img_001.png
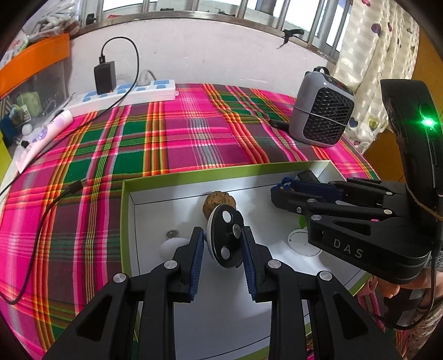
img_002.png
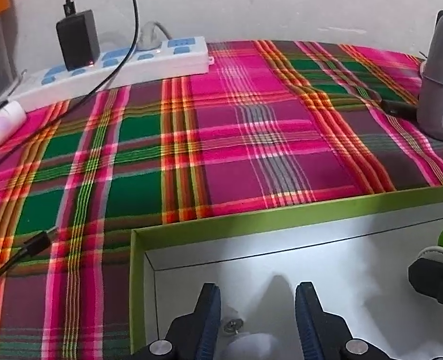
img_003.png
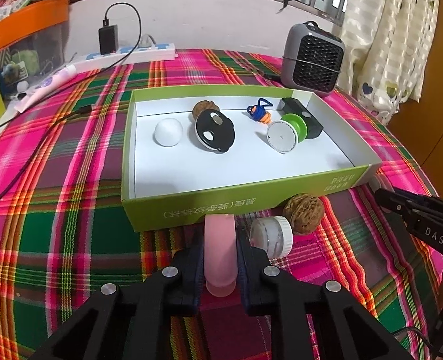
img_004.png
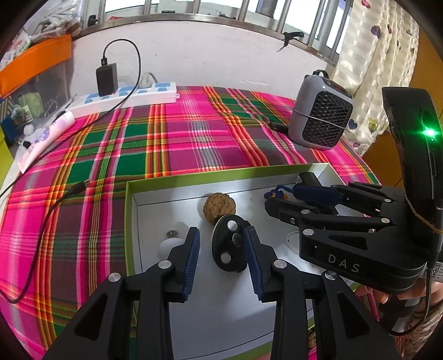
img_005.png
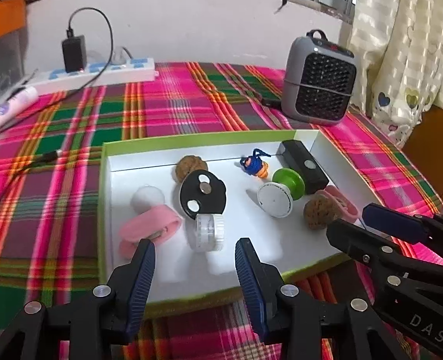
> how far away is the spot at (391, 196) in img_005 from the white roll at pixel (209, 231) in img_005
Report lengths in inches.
Close to 10.3 inches.
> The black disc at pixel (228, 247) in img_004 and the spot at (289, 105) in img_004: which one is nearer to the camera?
The black disc at pixel (228, 247) in img_004, I think.
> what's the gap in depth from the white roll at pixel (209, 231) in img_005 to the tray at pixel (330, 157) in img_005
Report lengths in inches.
I'd say 3.9 inches.
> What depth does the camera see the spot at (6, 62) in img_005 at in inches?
Close to 12.4 inches.
